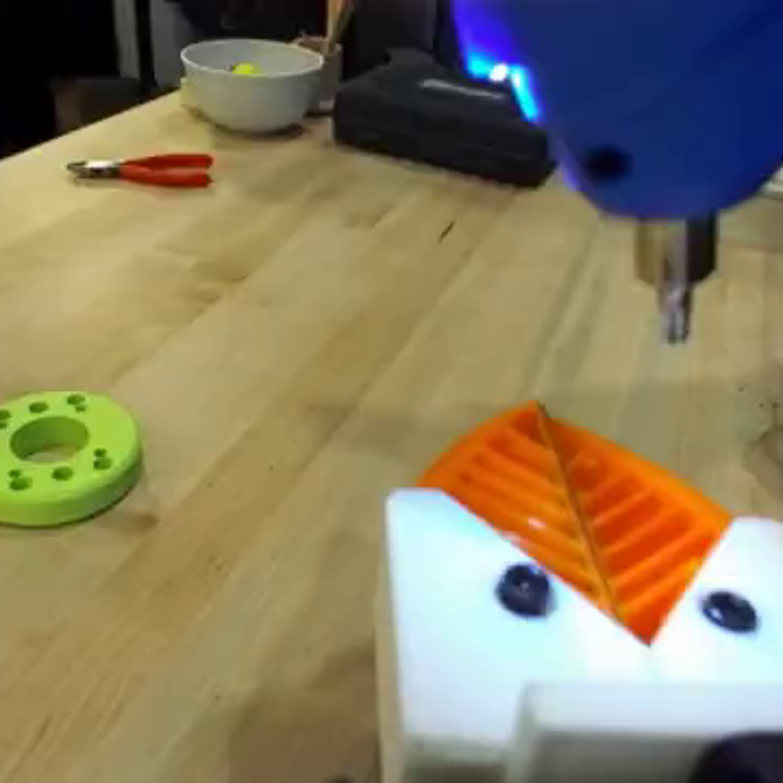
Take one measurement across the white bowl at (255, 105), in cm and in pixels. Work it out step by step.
True size ≈ 13.5 cm
Opposite edges: (185, 85), (316, 85)
Size in pixels = 316 − 185 = 131 px
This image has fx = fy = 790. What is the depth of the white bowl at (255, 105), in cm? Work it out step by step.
Depth = focal length × true size ÷ size in pixels = 790 × 13.5 ÷ 131 = 81.4 cm
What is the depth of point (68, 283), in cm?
57.2
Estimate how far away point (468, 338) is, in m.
0.55
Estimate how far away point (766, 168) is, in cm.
10.2
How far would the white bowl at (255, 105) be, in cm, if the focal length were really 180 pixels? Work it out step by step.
Depth = focal length × true size ÷ size in pixels = 180 × 13.5 ÷ 131 = 18.5 cm
